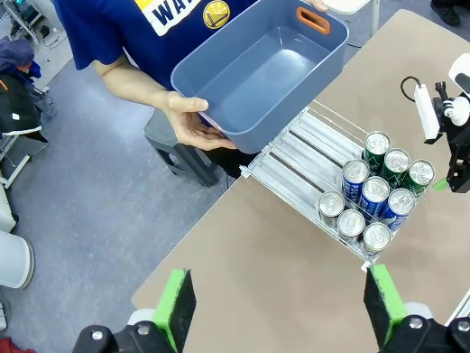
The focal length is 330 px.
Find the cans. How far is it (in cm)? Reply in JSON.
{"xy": [373, 198], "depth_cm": 58.0}
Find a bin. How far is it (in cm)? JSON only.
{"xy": [261, 65], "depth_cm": 60.5}
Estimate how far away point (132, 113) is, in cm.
213.7
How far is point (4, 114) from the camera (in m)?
1.610
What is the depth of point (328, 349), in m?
0.616
